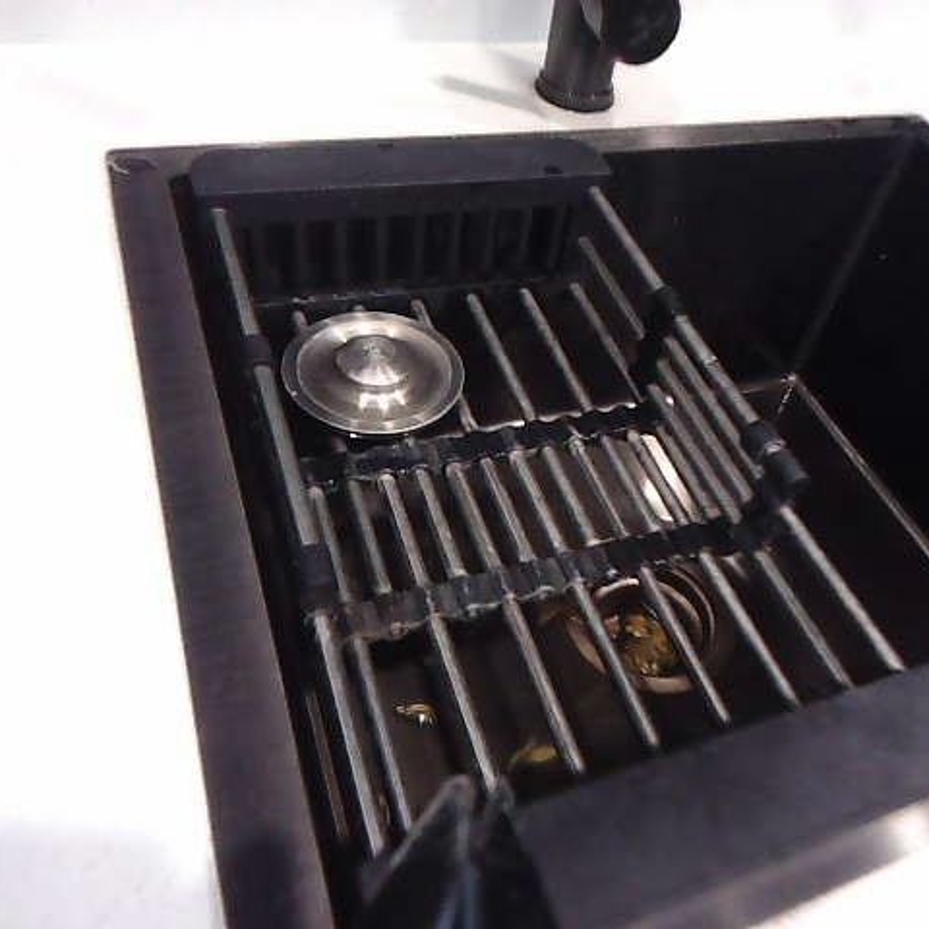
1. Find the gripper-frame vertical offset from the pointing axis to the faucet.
up 54 millimeters
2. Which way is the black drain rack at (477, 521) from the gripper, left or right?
left
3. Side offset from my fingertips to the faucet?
right 22 millimeters
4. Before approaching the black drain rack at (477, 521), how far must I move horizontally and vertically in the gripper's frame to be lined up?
left 32 millimeters and down 131 millimeters
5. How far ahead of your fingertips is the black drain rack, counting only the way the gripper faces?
265 millimeters
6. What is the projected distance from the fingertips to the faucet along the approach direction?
439 millimeters
